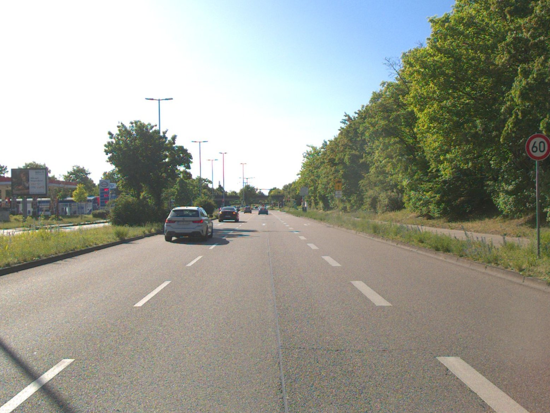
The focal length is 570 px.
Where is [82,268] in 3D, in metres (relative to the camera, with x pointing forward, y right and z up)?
(14.43, -4.83, -1.48)

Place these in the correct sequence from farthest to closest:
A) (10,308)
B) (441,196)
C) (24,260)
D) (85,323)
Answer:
(441,196), (24,260), (10,308), (85,323)

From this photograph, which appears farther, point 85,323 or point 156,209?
point 156,209

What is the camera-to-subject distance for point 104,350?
20.3 ft

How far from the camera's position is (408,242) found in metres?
21.8

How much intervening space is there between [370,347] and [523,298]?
4473 millimetres

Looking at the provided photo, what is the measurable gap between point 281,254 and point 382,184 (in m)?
41.0

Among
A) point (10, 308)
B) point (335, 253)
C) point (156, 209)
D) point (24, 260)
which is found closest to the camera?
point (10, 308)

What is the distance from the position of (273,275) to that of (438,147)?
1754 cm

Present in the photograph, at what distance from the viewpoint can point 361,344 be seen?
21.1 feet

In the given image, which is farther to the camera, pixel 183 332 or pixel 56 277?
pixel 56 277

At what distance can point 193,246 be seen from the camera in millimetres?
22553

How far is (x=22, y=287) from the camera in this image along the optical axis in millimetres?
10897

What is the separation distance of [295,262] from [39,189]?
52.3 m

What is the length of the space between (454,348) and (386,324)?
1437 mm

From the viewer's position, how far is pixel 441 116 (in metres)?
21.4

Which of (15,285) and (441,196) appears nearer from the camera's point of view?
(15,285)

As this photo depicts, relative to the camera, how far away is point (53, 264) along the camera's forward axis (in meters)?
15.0

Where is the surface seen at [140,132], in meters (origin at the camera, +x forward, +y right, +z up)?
(36.93, -8.65, 4.54)

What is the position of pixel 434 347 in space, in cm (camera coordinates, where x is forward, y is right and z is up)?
(642, 180, -151)

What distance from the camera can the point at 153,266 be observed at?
1486 centimetres

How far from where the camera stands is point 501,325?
295 inches

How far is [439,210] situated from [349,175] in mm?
32165
